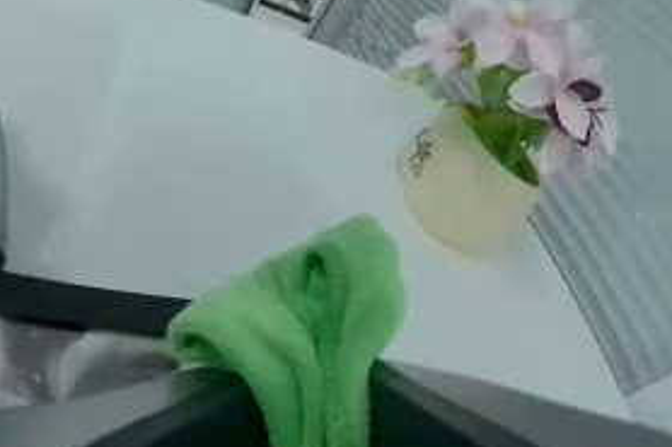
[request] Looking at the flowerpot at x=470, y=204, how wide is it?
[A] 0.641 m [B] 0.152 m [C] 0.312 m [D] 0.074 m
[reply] [D] 0.074 m
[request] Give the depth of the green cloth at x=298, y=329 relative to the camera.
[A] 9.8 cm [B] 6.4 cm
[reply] [A] 9.8 cm
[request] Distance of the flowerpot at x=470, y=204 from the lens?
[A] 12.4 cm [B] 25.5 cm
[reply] [B] 25.5 cm
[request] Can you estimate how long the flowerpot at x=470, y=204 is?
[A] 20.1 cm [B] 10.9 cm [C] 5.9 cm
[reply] [B] 10.9 cm
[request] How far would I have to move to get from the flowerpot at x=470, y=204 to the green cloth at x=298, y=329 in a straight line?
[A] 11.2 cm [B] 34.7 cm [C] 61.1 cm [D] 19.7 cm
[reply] [D] 19.7 cm
